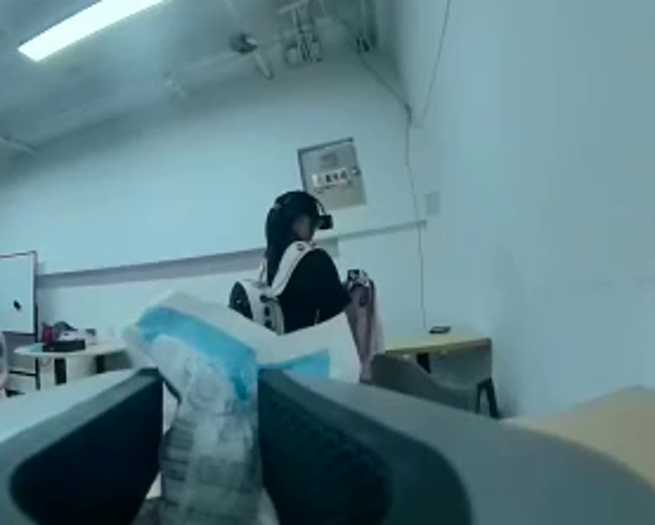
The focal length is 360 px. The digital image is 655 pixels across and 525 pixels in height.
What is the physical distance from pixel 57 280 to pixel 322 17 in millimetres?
3781

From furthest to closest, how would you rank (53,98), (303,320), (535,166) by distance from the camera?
(53,98) → (303,320) → (535,166)

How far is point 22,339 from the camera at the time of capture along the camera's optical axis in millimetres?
3006

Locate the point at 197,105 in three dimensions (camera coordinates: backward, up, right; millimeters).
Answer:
(-2991, 1481, -1168)

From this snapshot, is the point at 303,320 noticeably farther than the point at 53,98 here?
No

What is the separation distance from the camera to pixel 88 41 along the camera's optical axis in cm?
217.7

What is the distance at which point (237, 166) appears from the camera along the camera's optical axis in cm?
294.6

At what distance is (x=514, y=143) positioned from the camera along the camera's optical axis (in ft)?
4.128

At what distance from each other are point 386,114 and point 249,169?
1.220 metres

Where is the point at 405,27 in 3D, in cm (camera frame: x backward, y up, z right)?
(-209.7, 147.1, 59.6)

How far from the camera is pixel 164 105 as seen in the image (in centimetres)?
302.8

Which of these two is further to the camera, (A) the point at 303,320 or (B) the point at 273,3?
(B) the point at 273,3

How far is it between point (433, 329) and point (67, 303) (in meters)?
3.517

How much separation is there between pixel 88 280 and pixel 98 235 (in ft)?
1.704

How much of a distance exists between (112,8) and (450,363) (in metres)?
3.086

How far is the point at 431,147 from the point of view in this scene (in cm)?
238.7

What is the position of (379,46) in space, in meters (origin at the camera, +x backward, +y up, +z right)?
(-2.812, 1.795, 0.543)

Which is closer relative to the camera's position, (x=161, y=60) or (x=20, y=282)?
(x=161, y=60)

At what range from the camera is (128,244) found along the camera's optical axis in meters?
3.069

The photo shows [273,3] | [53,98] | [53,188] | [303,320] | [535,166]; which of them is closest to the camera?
[535,166]

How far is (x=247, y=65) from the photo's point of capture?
9.363ft

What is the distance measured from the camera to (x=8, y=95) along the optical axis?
2.391 metres

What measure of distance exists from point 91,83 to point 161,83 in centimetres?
83.6
